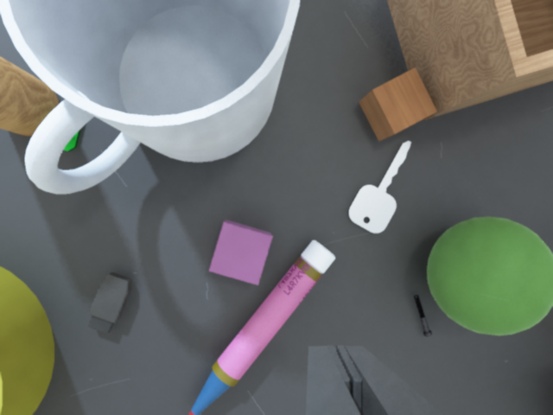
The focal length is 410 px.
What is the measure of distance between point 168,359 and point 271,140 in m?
0.137

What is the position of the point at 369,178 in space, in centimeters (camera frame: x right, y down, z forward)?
(5.4, -1.7, 23.6)

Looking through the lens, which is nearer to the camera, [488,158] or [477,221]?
[477,221]

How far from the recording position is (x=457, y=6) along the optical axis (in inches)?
6.94

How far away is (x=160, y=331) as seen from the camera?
229mm

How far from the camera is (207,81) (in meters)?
0.225

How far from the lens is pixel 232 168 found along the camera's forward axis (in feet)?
0.757

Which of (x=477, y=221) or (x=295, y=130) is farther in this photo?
(x=295, y=130)

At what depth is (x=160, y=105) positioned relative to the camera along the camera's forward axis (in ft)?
0.733

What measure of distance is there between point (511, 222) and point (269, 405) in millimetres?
164

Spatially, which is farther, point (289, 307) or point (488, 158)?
point (488, 158)

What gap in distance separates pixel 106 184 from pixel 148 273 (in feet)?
0.179

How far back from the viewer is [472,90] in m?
0.184

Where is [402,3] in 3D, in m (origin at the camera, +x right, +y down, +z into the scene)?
(0.068, -0.110, 0.220)

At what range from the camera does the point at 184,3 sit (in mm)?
221

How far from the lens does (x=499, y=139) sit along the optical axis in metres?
0.242

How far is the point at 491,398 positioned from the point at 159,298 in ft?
0.672
